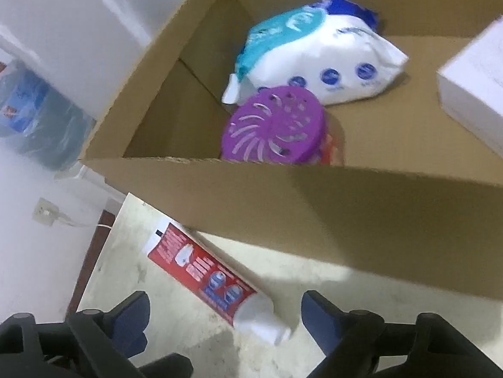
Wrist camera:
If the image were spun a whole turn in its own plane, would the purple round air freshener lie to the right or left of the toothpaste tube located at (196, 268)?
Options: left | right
right

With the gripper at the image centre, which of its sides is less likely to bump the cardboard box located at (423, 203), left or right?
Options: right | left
left

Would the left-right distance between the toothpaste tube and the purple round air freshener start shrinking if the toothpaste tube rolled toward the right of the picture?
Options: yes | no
yes

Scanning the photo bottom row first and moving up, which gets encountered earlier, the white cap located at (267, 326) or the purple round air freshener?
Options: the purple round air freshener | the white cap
the white cap

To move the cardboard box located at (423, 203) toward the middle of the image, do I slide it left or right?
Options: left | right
left

